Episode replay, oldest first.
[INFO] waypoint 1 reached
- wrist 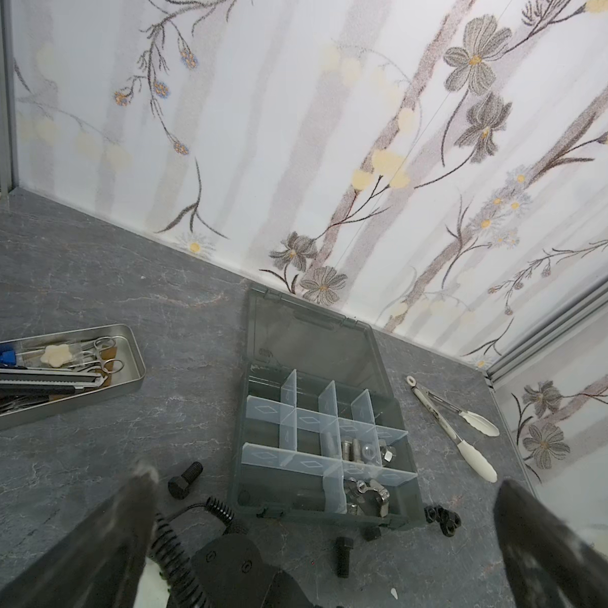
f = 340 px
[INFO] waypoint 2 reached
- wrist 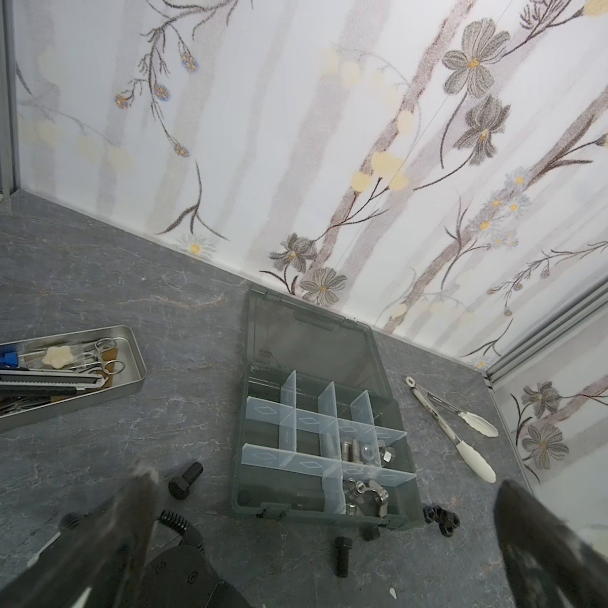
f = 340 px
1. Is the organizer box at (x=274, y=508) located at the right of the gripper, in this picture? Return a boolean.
false
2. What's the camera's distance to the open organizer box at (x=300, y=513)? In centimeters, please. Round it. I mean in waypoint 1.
42 cm
